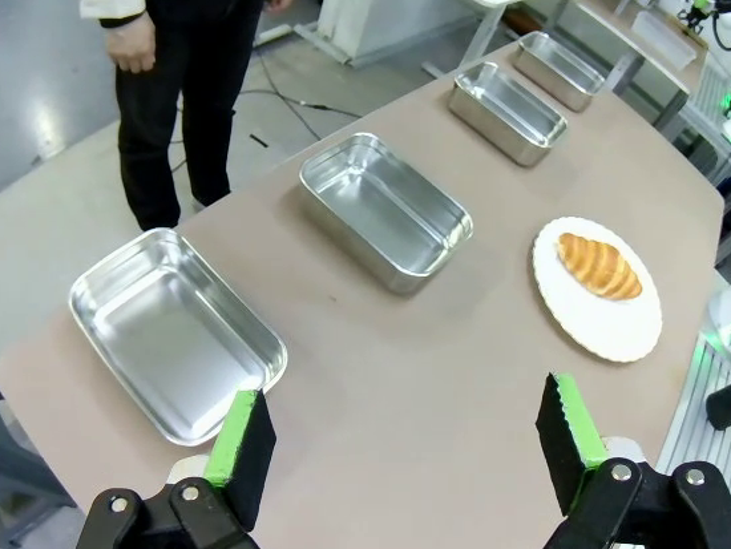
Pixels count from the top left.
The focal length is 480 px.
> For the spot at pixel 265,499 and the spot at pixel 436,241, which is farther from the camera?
The spot at pixel 436,241.
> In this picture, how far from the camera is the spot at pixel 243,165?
About 172.7 cm.
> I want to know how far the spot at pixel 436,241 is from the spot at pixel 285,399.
About 26.5 cm.
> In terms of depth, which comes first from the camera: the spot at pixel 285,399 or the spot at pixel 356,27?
The spot at pixel 285,399.
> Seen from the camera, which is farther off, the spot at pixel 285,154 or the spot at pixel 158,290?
The spot at pixel 285,154.
